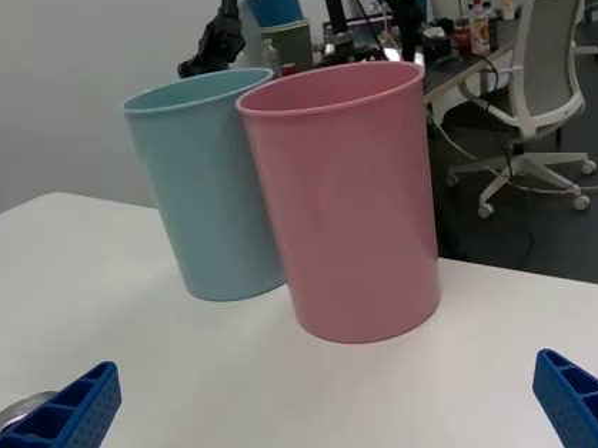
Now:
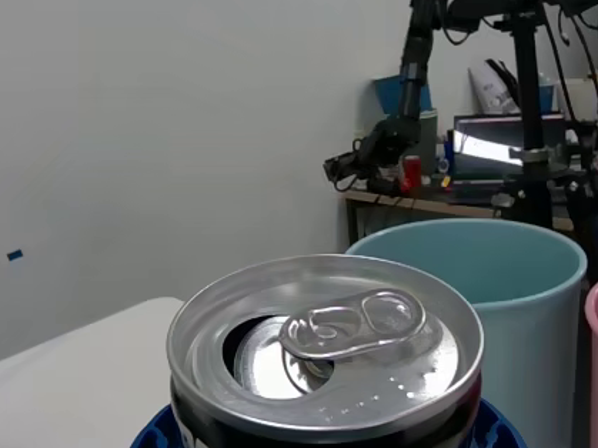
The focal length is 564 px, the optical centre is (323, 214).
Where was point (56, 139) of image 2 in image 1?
out of view
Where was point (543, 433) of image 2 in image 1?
[252, 188]
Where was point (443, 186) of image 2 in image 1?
hidden
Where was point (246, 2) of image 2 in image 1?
out of view
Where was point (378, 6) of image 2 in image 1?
out of view
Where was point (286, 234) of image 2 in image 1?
hidden
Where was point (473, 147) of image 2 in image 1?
hidden
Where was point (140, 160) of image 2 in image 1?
[25, 90]
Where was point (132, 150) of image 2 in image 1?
[14, 81]
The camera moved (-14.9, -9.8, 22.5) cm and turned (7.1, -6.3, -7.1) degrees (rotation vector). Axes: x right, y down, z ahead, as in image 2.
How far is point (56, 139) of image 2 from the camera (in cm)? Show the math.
Match in image 1: out of view, so can't triangulate
Depth by eye ≈ 128.3 cm
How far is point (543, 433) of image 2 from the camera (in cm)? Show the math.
Match in image 1: (252, 188)
Lens distortion: small
Corrected for the turn = (252, 188) rotated by (-7.1, 6.3, 7.1) degrees = (314, 253)
Shift in x = 314 - 543 = -229 px
Pixels from centre = 314 - 323 = -9 px
Depth = (focal length · move right - pixels from centre · move ahead) / shift = (564 · (-14.9) - (-9) · 22.5) / (-229) = (-8403.6 - (-202.5)) / (-229) = -8201.1 / (-229) = 35.8 cm
